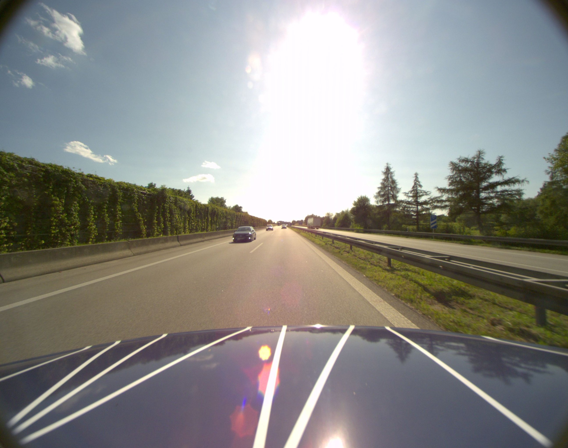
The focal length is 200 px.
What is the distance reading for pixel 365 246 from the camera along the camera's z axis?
8.67 meters

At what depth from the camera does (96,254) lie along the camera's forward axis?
8.97 meters

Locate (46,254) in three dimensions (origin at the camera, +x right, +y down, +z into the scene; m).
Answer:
(-8.50, 1.00, 7.10)

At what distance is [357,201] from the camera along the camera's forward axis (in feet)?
149

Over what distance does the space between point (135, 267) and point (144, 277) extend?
7.78ft

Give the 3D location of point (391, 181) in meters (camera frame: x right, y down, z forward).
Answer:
(19.56, -8.17, 36.71)

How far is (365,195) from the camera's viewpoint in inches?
1792

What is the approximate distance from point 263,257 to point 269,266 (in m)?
2.31

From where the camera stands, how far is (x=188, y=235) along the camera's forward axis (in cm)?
2031

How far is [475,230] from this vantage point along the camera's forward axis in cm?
1960

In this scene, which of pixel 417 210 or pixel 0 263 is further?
pixel 417 210

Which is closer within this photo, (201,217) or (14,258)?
(14,258)

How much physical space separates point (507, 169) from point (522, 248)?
9892mm

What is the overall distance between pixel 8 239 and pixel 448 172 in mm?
30363

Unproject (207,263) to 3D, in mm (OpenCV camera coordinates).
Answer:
(-3480, 1674, 8922)

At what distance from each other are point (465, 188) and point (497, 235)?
480cm

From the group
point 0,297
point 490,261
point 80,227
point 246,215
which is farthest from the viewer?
point 246,215

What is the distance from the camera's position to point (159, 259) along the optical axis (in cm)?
1044

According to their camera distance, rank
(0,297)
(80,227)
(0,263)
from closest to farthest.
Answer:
1. (0,297)
2. (0,263)
3. (80,227)

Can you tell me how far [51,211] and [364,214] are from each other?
147 feet

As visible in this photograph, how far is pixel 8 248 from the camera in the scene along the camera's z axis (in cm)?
735

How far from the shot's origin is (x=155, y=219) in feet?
50.1

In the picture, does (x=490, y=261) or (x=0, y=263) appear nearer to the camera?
(x=0, y=263)
